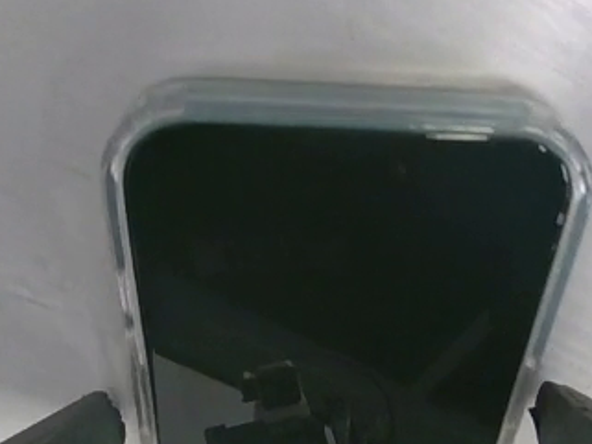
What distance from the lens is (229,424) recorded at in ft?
0.470

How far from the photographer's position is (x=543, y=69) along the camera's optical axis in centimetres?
11.1

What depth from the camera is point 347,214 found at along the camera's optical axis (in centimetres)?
11.7

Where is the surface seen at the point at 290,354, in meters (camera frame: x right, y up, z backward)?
(-0.001, -0.025, -0.134)

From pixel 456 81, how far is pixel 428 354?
2.01 inches

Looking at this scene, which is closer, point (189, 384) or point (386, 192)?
point (386, 192)

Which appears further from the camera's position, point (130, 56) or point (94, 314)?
point (94, 314)

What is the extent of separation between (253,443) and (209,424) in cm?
1.0

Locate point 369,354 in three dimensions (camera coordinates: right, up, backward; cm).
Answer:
(1.4, -2.5, -13.4)

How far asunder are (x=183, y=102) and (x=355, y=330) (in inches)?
1.97

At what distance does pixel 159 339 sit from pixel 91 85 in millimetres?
46

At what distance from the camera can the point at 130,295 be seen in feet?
0.420

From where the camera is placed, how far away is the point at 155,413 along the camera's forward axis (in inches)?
5.58

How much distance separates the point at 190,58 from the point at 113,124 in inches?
0.66

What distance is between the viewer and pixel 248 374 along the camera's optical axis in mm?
136

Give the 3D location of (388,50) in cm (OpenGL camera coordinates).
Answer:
(1.4, 2.5, -11.0)

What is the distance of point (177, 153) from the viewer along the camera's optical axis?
0.366ft

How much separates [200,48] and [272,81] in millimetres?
12

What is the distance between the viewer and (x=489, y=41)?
0.357ft

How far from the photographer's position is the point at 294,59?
0.111 metres

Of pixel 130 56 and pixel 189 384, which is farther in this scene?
pixel 189 384
